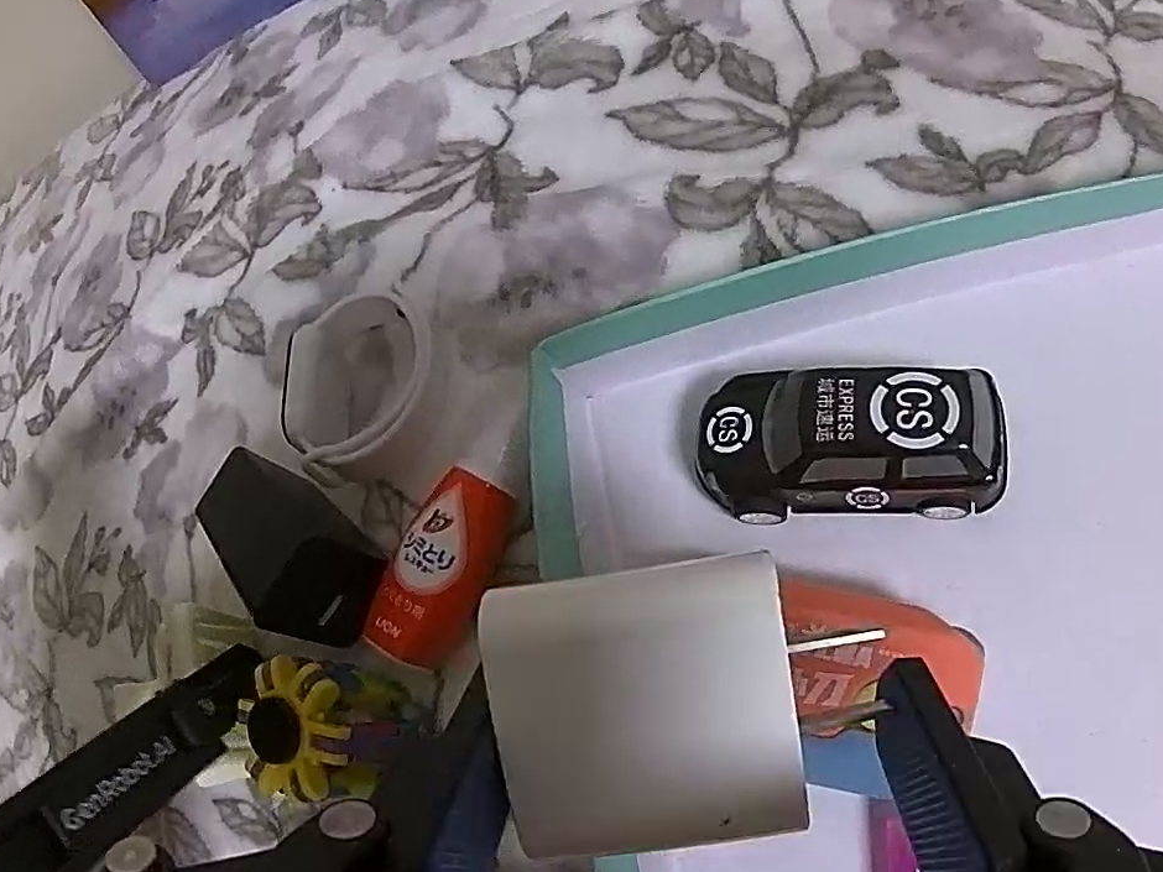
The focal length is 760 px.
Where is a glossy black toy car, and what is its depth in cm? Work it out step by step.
Location: (833, 436)
Endpoints: (696, 447), (1005, 439)
Span in the image = sqrt((1005 - 696)^2 + (447 - 439)^2) = 309 px
Actual span: about 7.0 cm
Distance from the camera = focal length * actual span / span in the image = 760 * 7.0 / 309 = 17.2 cm
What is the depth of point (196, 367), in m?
0.255
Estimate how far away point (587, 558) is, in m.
0.181
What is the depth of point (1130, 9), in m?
0.207
